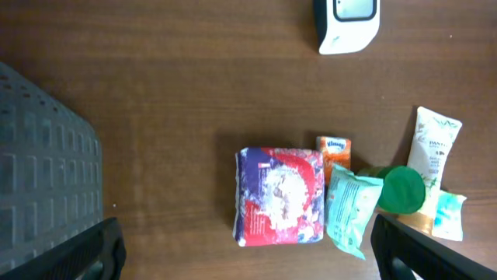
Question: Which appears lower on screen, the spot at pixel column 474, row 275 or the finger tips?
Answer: the spot at pixel column 474, row 275

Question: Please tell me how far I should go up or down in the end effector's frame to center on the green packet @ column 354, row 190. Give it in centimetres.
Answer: down 14.3 centimetres

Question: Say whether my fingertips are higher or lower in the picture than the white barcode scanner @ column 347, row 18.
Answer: lower

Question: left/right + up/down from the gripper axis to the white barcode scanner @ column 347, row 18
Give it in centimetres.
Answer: right 15.1 centimetres / up 7.2 centimetres

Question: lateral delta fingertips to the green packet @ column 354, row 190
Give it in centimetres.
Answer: right 14.5 centimetres

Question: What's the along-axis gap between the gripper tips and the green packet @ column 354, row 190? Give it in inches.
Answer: 8.3 inches

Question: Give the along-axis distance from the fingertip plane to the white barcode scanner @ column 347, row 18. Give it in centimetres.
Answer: 36.2 centimetres

